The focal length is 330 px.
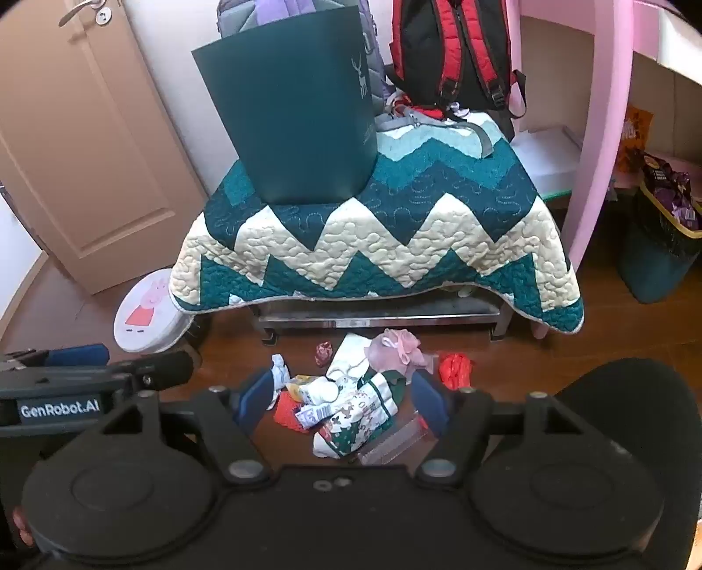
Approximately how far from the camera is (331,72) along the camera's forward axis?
0.329 m

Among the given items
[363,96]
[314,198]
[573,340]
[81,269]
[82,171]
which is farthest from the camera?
[81,269]

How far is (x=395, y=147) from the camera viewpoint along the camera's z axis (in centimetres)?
57.8

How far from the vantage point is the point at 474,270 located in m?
0.539

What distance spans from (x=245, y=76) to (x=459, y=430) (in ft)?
1.427

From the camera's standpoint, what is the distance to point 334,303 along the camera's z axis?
28.37 inches

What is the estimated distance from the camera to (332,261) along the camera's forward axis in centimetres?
52.7

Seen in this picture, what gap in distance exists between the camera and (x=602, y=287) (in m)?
0.711

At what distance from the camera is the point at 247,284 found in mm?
614

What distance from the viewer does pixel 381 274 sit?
0.539 metres

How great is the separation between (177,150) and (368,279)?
72.2 centimetres

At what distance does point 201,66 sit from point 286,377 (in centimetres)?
64.8

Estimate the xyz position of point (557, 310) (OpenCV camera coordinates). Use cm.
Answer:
(37.2, 2.4, 48.9)

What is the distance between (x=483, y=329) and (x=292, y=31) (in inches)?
28.02

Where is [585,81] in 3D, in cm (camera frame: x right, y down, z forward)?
(65.9, -59.8, 56.4)

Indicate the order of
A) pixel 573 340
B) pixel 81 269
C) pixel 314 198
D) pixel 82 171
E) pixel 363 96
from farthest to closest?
pixel 81 269 > pixel 82 171 > pixel 573 340 > pixel 314 198 > pixel 363 96

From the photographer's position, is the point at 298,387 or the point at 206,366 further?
the point at 206,366

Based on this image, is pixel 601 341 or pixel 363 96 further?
pixel 601 341

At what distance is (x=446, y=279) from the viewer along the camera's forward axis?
0.557 m

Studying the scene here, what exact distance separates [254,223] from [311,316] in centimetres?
28.3

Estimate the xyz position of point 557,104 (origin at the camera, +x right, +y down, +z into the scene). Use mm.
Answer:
(590, -541, 651)

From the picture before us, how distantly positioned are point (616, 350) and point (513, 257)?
46.1 centimetres

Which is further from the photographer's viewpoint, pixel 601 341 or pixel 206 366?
pixel 206 366
